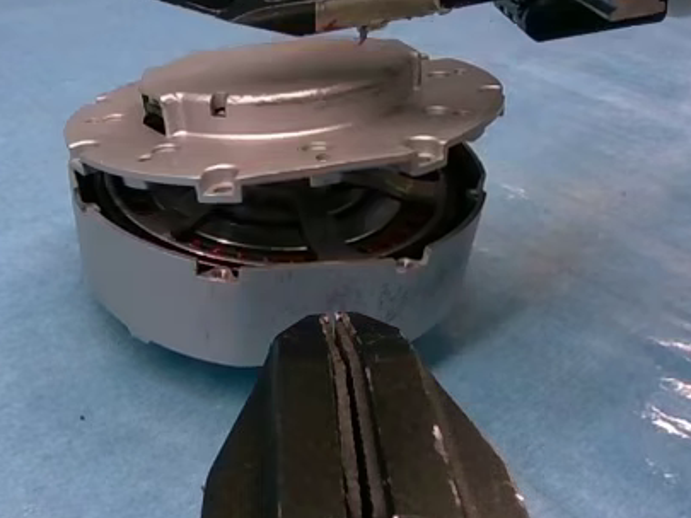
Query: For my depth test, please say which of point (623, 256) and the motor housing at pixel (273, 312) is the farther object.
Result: point (623, 256)
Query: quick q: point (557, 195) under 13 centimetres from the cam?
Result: no
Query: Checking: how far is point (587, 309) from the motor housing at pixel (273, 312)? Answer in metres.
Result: 0.094 metres
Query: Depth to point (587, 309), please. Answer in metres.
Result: 0.177 metres
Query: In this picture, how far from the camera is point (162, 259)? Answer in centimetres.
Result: 11.7 centimetres
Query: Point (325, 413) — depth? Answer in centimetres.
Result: 7.2 centimetres
